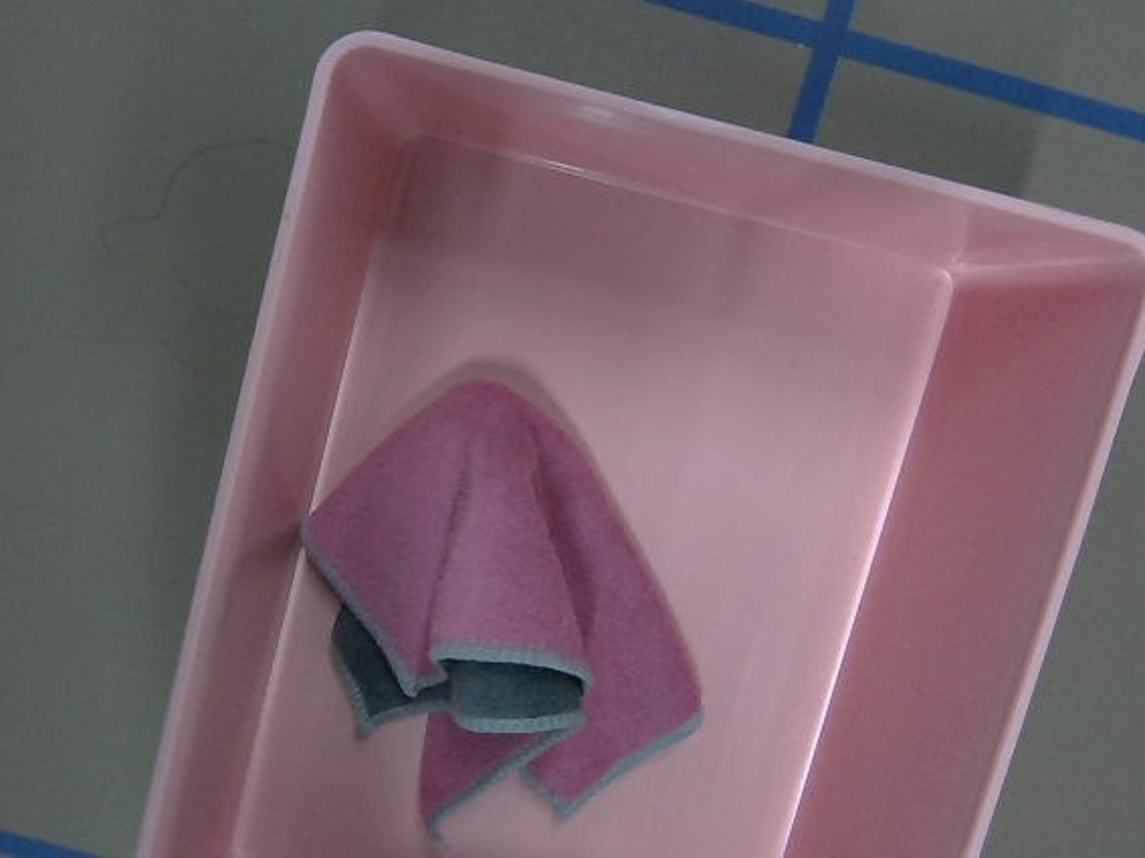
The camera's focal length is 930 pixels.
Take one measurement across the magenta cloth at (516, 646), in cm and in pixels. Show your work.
Real size ≈ 16.8 cm
Endpoints: (415, 416), (585, 801)
Size in pixels = sqrt((585 - 415)^2 + (801 - 416)^2) = 421 px
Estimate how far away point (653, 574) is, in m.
0.37
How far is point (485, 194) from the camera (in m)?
0.36
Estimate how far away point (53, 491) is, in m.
0.37
